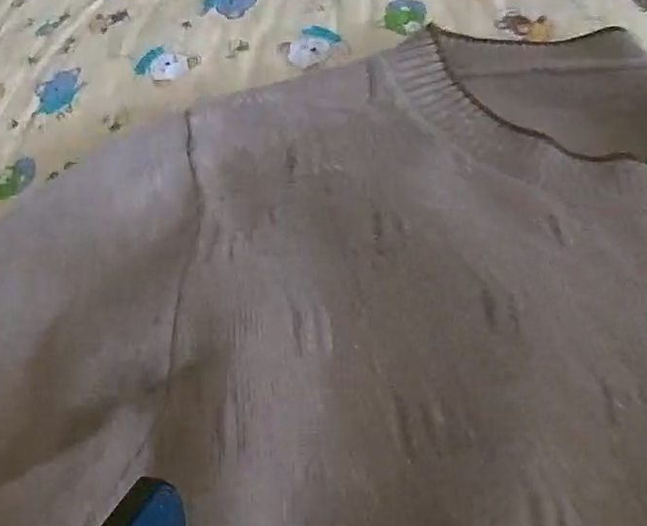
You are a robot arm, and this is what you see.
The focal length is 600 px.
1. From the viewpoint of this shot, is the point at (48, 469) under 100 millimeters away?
no
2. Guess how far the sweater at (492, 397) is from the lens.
~174 millimeters
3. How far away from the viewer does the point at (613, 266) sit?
~202 millimeters
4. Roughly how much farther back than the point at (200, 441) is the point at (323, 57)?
~114 millimeters
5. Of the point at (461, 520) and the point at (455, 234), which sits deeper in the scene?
the point at (455, 234)
